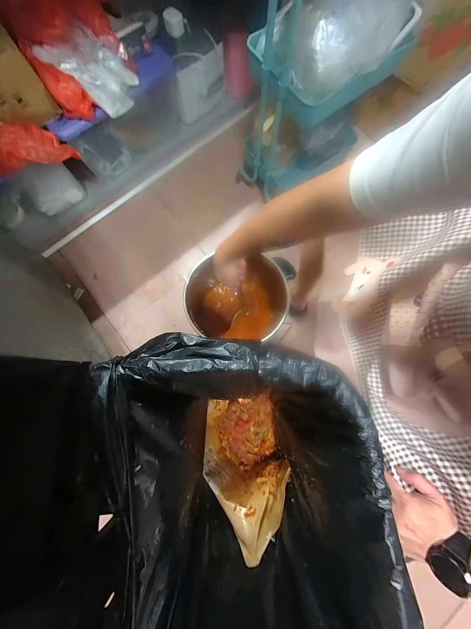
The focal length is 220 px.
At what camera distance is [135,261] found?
102.2 centimetres

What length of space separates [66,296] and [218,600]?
2.942ft

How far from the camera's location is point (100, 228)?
0.951m

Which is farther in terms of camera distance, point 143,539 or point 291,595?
point 291,595

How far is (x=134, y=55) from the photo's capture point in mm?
788

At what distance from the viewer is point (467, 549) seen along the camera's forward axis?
299 mm

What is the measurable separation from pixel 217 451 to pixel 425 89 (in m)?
1.495

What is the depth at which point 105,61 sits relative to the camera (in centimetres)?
71.4

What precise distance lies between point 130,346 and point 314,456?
32.47 inches

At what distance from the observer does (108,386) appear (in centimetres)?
26.7

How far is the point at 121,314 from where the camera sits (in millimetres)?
926

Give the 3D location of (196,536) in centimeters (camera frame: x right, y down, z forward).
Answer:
(-7.7, 43.8, 43.6)

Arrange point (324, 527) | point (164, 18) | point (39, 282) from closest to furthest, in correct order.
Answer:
point (324, 527) < point (39, 282) < point (164, 18)

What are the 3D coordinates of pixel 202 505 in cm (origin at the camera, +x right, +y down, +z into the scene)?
(-7.4, 42.6, 49.4)

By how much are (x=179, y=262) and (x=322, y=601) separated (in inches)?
38.76

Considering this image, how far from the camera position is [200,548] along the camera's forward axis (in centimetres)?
42.4

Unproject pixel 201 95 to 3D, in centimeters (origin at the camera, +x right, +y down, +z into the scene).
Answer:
(-14.6, -93.6, 94.3)

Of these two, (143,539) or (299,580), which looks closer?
(143,539)

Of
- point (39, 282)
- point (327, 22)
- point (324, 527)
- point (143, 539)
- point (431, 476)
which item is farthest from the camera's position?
point (39, 282)

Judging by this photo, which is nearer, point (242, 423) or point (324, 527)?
point (324, 527)

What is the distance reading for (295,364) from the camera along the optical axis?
0.276 metres

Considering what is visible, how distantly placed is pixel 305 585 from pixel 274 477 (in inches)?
8.14

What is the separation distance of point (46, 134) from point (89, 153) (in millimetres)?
164
